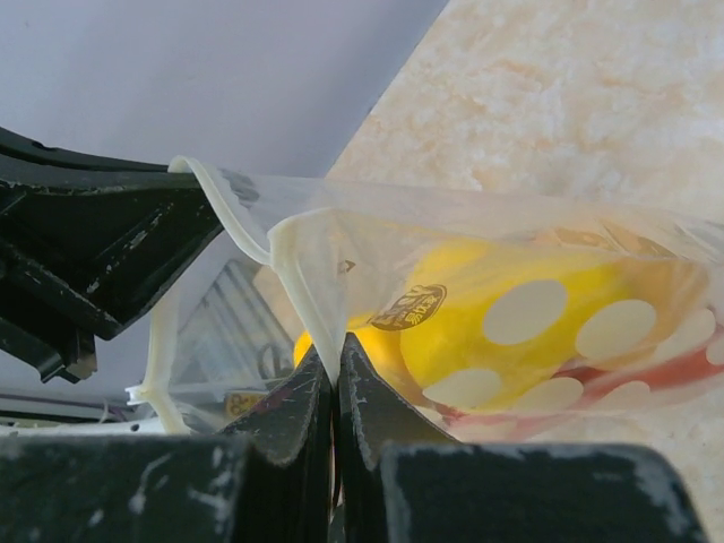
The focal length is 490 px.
| pixel (65, 523) distance from lens | 3.0cm |
| viewer distance to pixel (5, 55) | 43.3cm |
| pixel (575, 131) to pixel (88, 348) depth separation | 24.7cm |
| viewer distance to pixel (10, 378) | 62.4cm |
